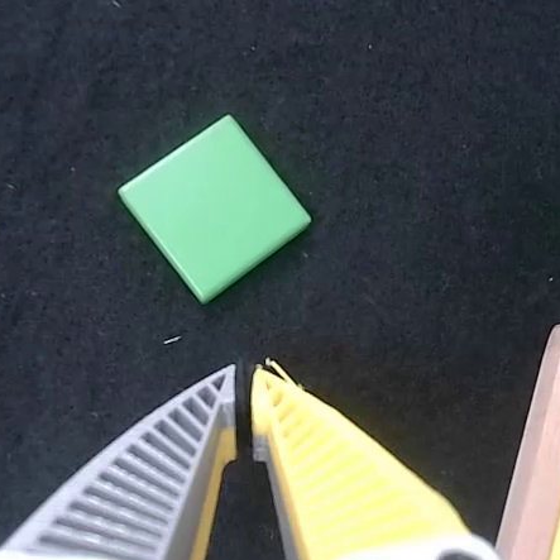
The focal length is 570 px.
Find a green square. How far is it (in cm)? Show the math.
Location: (214, 210)
Edges: (173, 152), (258, 265)
Size in the image = √((258 - 173)² + (265 - 152)²) = 141 px
Physical size ≈ 3.5 cm
Depth = focal length · physical size / size in the image = 570 · 3.5 / 141 = 14.1 cm
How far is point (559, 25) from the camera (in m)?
0.168
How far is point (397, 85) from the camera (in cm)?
16.0
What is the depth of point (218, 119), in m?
0.154
